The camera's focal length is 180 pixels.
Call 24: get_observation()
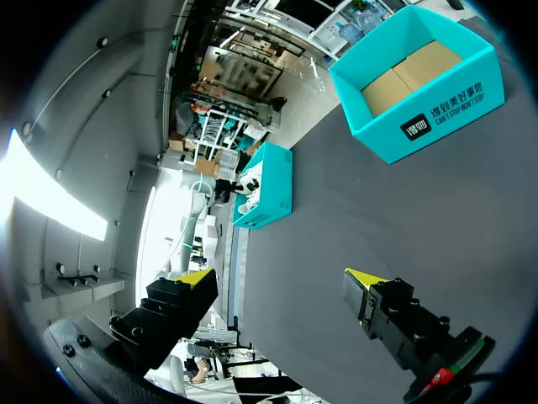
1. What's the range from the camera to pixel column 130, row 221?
It's 3.56 metres away.
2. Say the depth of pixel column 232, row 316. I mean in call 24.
1.22 metres or so.
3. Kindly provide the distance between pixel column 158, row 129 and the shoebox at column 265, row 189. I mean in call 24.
Just about 4.62 metres.
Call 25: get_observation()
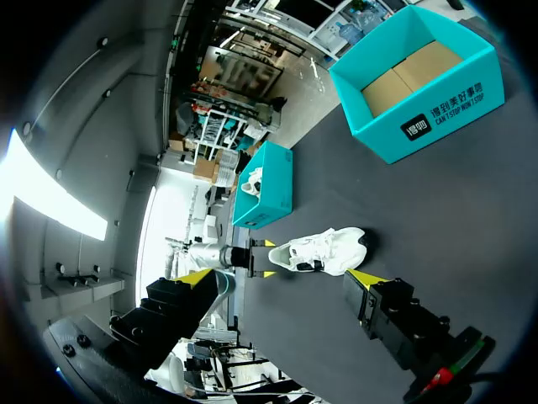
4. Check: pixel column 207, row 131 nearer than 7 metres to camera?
Yes.
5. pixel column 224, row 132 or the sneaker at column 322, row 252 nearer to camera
The sneaker at column 322, row 252 is in front.
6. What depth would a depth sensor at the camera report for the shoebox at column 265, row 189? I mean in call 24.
The camera is 0.65 metres from the shoebox at column 265, row 189.
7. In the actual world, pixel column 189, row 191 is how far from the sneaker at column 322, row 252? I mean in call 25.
5.06 metres
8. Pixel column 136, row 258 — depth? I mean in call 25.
Roughly 3.44 metres from the viewpoint.
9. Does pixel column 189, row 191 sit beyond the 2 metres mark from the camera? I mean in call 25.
Yes.
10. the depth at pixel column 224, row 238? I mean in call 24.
It's roughly 1.71 metres from the lens.
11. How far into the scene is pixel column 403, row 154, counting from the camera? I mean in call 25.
About 0.30 metres from the camera.
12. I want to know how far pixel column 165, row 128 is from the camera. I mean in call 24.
Roughly 3.70 metres from the viewpoint.
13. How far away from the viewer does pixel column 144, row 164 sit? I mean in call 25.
Looks like 4.07 metres.
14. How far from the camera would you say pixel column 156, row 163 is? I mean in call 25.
Approximately 4.25 metres.
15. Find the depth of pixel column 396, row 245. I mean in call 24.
Close to 0.29 metres.
